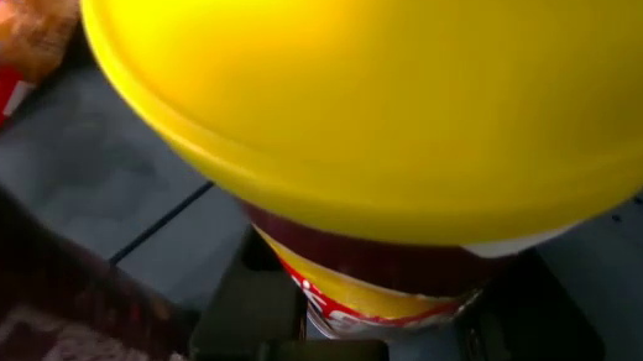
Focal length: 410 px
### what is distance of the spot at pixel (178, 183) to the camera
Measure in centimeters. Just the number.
31

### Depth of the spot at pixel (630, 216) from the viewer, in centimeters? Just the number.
26

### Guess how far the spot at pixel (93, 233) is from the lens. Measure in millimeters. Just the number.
290

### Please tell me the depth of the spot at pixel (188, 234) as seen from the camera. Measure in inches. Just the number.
11

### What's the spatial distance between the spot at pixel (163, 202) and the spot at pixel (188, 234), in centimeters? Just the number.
3

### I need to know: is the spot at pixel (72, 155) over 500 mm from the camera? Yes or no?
no

